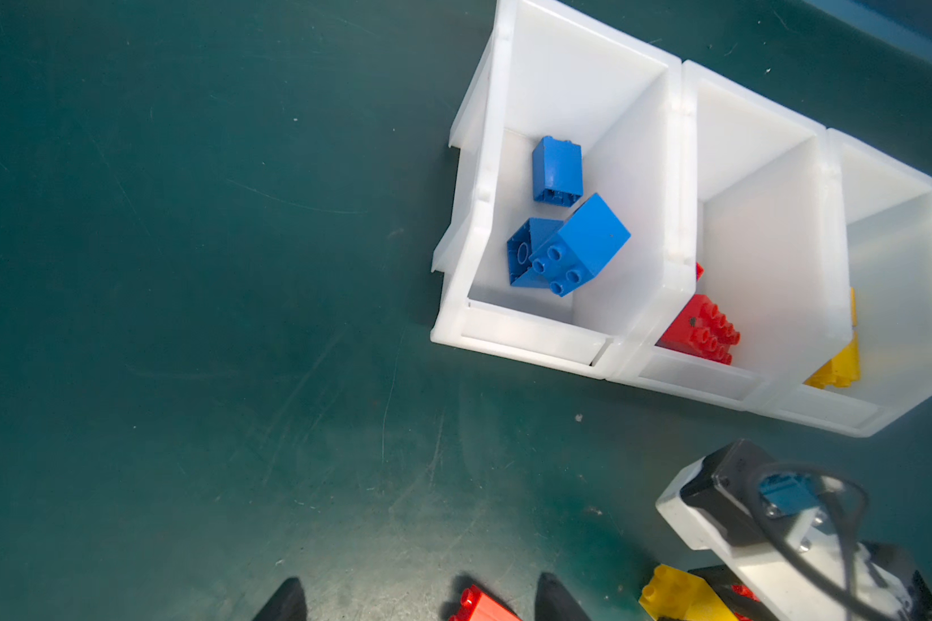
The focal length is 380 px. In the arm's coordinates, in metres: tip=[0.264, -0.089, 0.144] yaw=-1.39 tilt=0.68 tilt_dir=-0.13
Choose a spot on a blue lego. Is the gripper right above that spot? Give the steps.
Blue lego: at (556, 156)
Where the gripper would land: (360, 494)
Error right in the image ≈ 0.133 m
Error up in the image ≈ 0.218 m
Image right, in the arm's axes = (cos(yaw), sin(yaw)) = (cos(-1.39), sin(-1.39)) = (0.180, -0.984)
Image up, in the arm's axes = (-sin(yaw), cos(yaw)) = (0.984, 0.180)
Move = error right × image right + error up × image up = 0.133 × (0.180, -0.984) + 0.218 × (0.984, 0.180) = (0.238, -0.092) m
New position = tip + move = (0.264, -0.089) + (0.238, -0.092) = (0.502, -0.181) m
Length of the move = √(0.238² + (-0.092)²) = 0.255 m
Lined up (within 0.02 m)? 0.255 ≥ 0.02, so no
